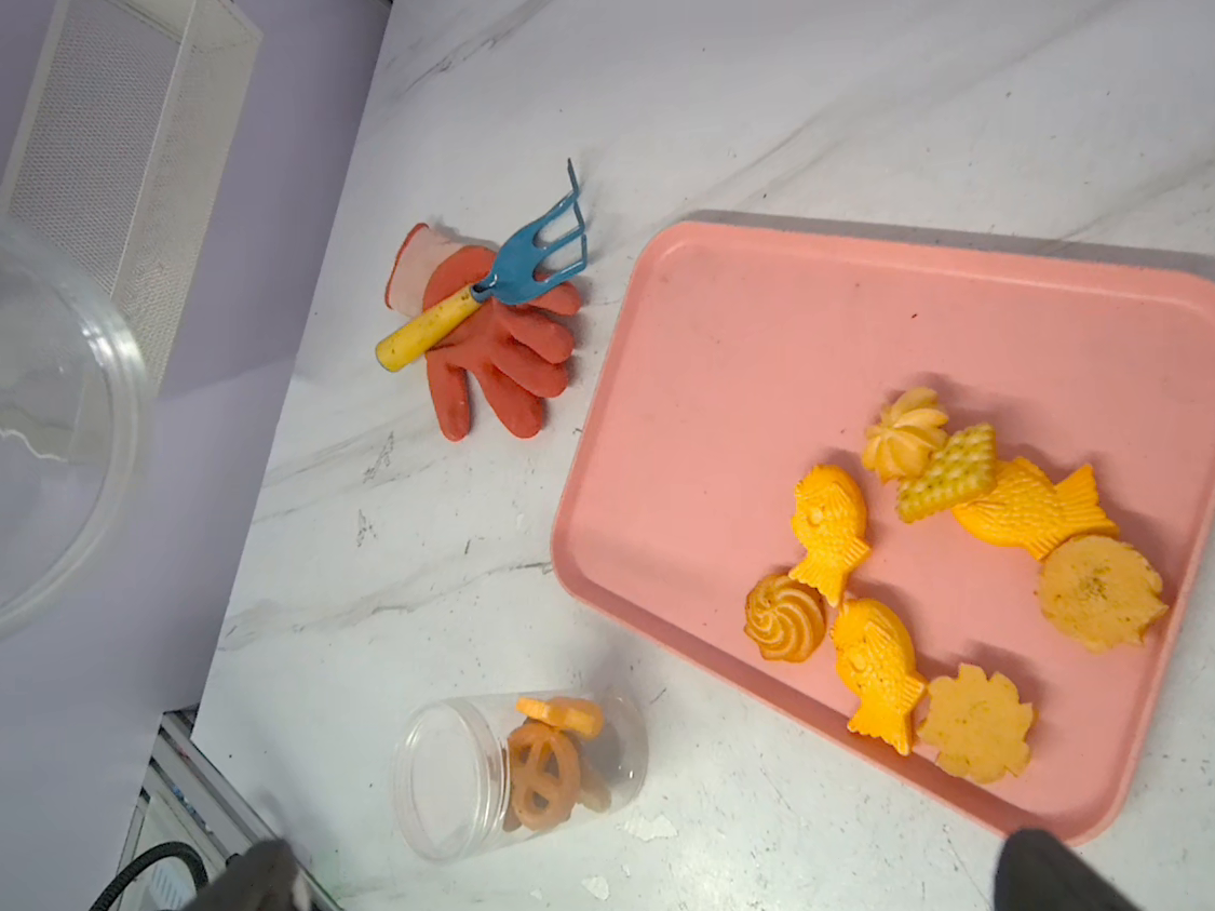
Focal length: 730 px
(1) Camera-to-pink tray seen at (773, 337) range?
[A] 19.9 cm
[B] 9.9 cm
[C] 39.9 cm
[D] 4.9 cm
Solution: C
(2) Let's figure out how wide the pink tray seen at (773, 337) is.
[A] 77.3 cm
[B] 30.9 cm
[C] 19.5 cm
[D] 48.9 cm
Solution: B
